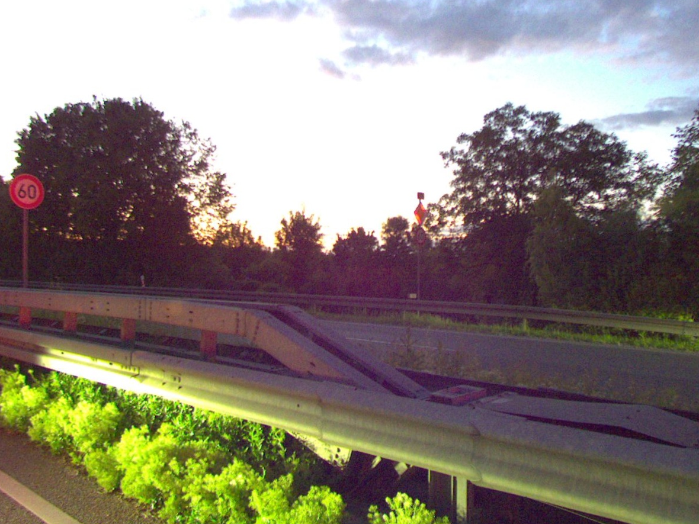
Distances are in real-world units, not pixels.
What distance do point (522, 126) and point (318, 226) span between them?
15.3m

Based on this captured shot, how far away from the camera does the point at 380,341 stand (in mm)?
13435

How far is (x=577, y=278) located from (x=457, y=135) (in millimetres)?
18508

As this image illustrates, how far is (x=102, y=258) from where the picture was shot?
40589 millimetres

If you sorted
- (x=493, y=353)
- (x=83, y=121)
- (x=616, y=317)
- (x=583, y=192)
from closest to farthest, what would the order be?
(x=493, y=353)
(x=616, y=317)
(x=583, y=192)
(x=83, y=121)

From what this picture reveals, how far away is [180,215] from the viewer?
34097mm

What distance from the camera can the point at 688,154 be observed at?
16.5 m

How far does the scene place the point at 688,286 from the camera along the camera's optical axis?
16634mm

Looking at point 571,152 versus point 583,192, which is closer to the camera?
point 583,192

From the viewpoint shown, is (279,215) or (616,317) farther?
(279,215)

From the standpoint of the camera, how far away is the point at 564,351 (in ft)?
40.1

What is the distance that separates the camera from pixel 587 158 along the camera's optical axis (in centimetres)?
3175

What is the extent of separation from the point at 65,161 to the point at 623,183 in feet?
107

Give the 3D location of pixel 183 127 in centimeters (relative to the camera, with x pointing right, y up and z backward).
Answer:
(-1015, 802, -3599)

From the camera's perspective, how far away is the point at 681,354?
12.0 meters

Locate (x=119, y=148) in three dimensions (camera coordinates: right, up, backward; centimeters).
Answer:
(-1308, 630, -3358)

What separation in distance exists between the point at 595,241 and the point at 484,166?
15.2 metres

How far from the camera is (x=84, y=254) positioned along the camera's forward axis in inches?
1499

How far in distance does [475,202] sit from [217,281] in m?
22.6

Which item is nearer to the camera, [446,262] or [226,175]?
[446,262]

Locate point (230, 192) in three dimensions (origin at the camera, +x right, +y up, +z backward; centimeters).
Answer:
(-748, 426, -3695)

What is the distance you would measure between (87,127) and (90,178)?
3.72 meters

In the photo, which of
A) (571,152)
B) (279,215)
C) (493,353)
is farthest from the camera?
(279,215)
